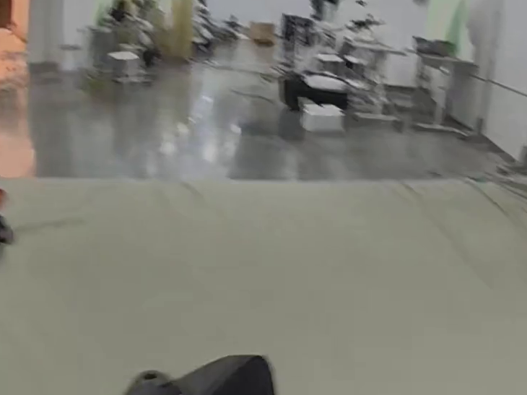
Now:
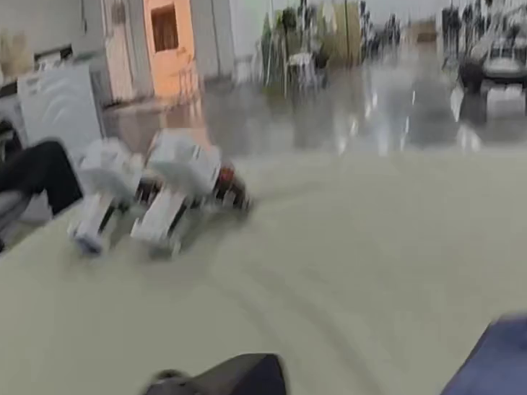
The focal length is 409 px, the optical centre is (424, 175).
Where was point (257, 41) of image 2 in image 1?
[88, 29]
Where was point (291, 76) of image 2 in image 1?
[115, 72]
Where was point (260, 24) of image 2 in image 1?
[94, 12]
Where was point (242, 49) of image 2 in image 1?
[71, 36]
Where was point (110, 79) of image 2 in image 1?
out of view
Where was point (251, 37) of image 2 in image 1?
[83, 24]
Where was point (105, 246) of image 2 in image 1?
out of view
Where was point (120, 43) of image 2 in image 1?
out of view
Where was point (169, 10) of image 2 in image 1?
out of view
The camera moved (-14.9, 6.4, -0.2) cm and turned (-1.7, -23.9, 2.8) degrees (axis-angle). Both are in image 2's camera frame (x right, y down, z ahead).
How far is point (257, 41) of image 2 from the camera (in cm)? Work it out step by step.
In image 1: (88, 29)
Lens distortion: too large to triangulate
Depth ≈ 620.7 cm
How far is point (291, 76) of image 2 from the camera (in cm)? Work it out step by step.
In image 1: (115, 72)
Lens distortion: too large to triangulate
Depth ≈ 526.2 cm
